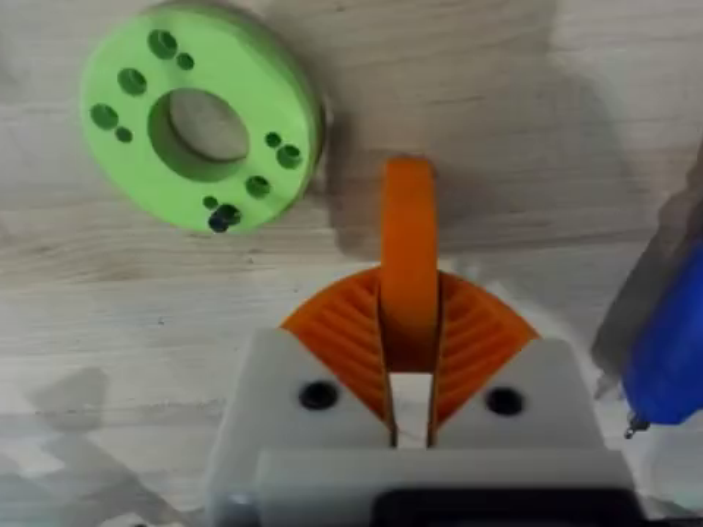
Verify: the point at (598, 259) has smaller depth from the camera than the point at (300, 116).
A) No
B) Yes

A

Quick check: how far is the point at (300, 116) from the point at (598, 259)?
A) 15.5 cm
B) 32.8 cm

A

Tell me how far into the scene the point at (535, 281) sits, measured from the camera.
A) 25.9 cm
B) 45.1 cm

A

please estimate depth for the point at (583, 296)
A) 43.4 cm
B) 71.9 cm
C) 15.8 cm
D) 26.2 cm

D

